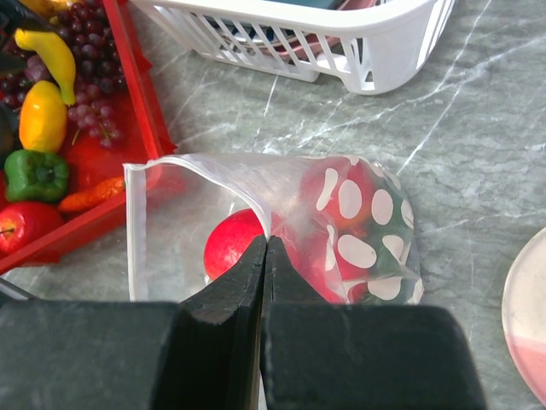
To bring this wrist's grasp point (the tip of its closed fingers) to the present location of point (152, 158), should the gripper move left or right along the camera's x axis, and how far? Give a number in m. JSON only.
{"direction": "left", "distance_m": 0.136}

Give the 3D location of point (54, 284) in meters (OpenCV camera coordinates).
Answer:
(-0.325, 0.118, 0.478)

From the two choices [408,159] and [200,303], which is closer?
[200,303]

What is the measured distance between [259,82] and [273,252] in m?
0.368

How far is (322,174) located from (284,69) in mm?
229

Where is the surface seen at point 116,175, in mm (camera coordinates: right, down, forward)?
(-233, -39, 476)

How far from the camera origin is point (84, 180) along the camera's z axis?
1.612ft

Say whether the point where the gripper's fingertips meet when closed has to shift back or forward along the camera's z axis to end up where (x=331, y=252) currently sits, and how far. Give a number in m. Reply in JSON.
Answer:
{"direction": "forward", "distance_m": 0.055}

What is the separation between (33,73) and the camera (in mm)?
467

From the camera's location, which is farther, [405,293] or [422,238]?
[422,238]

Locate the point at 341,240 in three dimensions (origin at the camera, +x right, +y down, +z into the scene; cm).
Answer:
(4.0, 2.4, 21.9)

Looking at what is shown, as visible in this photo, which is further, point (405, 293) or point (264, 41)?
point (264, 41)

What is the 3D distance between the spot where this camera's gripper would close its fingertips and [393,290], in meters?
0.151

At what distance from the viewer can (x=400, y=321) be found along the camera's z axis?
0.033 metres

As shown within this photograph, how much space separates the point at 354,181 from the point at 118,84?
1.337ft

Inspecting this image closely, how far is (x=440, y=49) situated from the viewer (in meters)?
0.380

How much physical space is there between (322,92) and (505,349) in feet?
1.084

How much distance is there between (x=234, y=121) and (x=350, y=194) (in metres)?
0.256

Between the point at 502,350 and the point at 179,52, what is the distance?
1.766 ft

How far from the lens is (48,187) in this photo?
1.506 feet

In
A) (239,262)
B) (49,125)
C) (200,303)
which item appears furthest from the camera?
(49,125)

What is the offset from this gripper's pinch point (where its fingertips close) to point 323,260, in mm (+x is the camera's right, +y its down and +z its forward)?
(31, 15, 46)

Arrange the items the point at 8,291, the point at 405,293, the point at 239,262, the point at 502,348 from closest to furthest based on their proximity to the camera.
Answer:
the point at 239,262 → the point at 405,293 → the point at 502,348 → the point at 8,291

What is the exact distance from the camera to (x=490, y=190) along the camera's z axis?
336 mm

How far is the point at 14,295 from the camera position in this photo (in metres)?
0.491

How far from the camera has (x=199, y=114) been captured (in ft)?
1.513

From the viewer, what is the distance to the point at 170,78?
0.489 metres
